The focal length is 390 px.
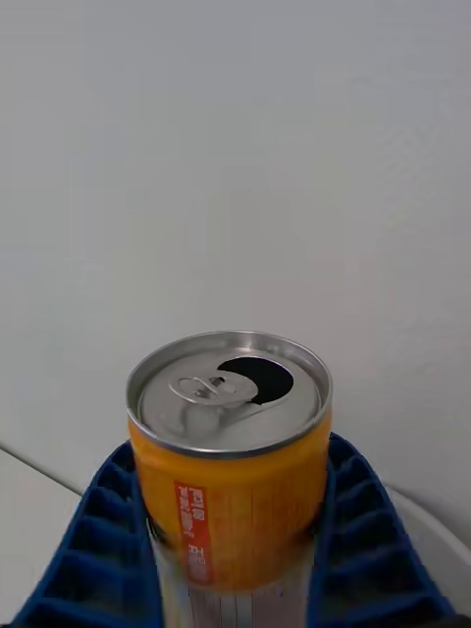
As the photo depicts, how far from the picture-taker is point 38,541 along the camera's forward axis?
0.465 m

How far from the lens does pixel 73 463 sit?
478mm

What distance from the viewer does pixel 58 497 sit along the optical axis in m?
0.515

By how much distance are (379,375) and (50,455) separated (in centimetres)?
46.3

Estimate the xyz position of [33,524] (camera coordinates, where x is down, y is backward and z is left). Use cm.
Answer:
(26.5, -48.6, 25.2)

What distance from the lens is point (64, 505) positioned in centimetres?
50.3

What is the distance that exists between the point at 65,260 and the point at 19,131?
91 mm

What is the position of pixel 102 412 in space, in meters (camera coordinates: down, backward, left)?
(0.094, -0.377, 0.126)

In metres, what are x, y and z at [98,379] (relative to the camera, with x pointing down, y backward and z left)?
(0.057, -0.353, 0.122)

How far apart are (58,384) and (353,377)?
12.21 inches

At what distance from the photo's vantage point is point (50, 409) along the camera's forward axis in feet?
1.430

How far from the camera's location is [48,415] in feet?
1.463

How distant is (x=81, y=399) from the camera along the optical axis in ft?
1.268

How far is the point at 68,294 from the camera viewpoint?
0.314 meters

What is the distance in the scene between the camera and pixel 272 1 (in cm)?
15.1
